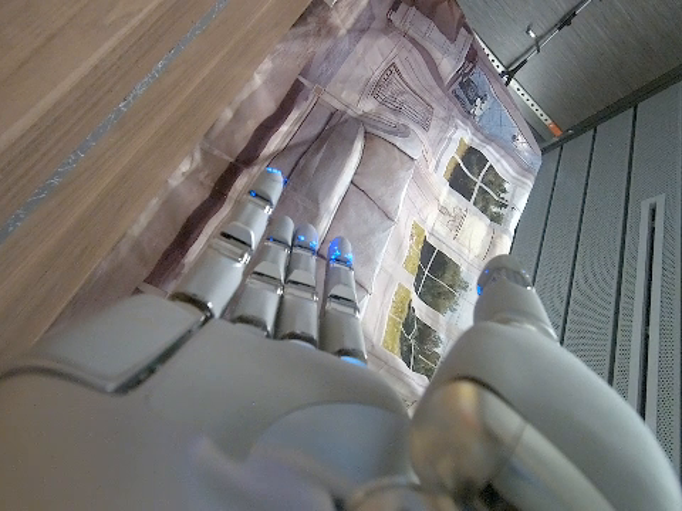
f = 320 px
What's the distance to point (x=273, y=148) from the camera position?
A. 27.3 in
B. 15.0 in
A
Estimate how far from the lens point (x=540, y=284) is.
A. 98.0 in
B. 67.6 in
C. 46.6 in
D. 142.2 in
B
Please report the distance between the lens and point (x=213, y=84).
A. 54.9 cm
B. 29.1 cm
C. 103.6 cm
A
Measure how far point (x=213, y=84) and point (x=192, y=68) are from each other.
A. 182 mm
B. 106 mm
B
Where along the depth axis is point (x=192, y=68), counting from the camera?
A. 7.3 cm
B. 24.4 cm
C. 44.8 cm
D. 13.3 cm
C
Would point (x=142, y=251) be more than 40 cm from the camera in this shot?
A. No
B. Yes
B
